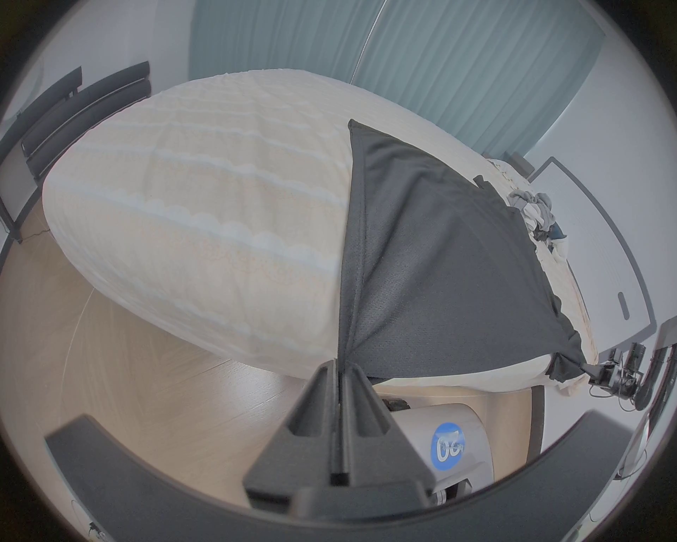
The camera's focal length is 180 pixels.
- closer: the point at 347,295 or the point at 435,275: point at 347,295
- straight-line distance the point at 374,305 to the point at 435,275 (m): 0.078
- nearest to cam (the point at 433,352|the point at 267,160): point at 433,352
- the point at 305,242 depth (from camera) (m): 0.140
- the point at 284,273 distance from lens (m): 0.125
